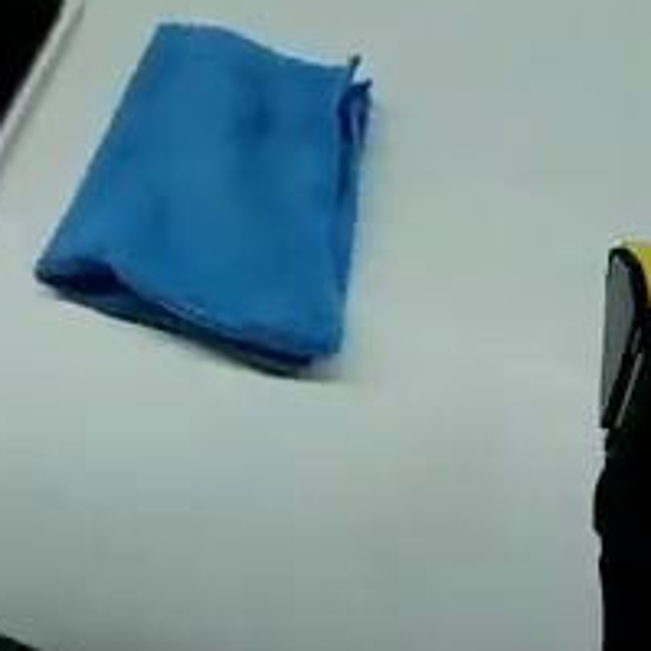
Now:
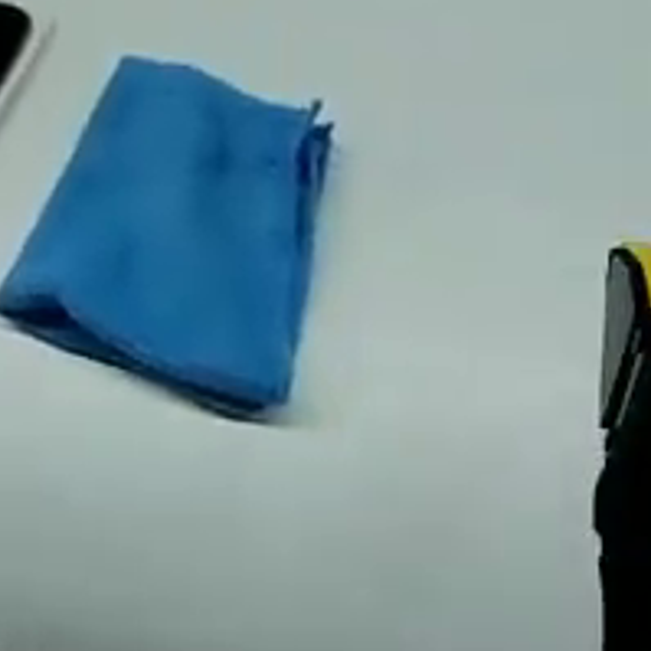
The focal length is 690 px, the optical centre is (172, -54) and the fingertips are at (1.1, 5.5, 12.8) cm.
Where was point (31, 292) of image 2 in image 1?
[77, 257]
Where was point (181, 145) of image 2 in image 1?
[219, 109]
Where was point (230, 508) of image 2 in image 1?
[280, 472]
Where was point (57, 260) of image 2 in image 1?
[102, 225]
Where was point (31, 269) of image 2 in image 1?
[75, 236]
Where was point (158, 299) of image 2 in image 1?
[205, 260]
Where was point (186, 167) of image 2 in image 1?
[226, 130]
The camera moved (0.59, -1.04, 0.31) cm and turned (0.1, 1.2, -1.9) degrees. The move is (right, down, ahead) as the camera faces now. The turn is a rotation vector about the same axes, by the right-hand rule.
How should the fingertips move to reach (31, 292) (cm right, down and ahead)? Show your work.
Match in image 1: (77, 257)
Lens distortion: too large to triangulate
Depth by eye ≈ 17.1 cm
Right of the camera ≈ -3.9 cm
Down from the camera ≈ 9.6 cm
Offset = (right, down, depth) − fingertips = (-3.9, 9.6, 17.1) − (1.1, 5.5, 12.8) = (-5.0, 4.1, 4.3) cm
If I closed now, would that point be between the fingertips? no
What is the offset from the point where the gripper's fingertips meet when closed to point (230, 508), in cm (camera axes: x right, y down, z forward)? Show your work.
Match in image 1: (280, 472)
Lens distortion: too large to triangulate
Depth by eye ≈ 13.3 cm
Right of the camera ≈ 1.5 cm
Down from the camera ≈ 14.5 cm
Offset = (right, down, depth) − fingertips = (1.5, 14.5, 13.3) − (1.1, 5.5, 12.8) = (0.4, 9.0, 0.5) cm
If I closed now, would that point be between the fingertips? no
